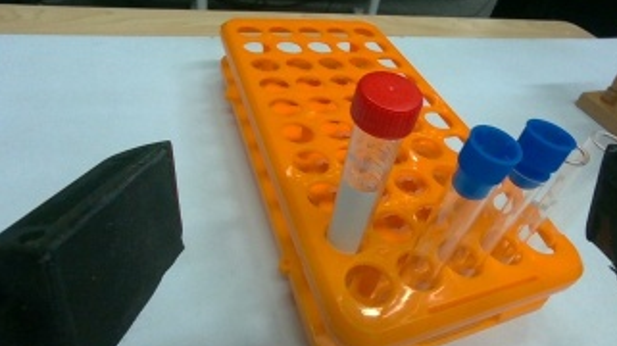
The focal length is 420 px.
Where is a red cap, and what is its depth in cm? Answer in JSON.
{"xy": [387, 98], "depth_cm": 12.2}
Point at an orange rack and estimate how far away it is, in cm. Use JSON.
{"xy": [296, 60], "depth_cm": 27.6}
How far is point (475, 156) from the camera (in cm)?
11.8
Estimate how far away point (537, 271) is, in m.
0.178
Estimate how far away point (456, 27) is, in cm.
56.2
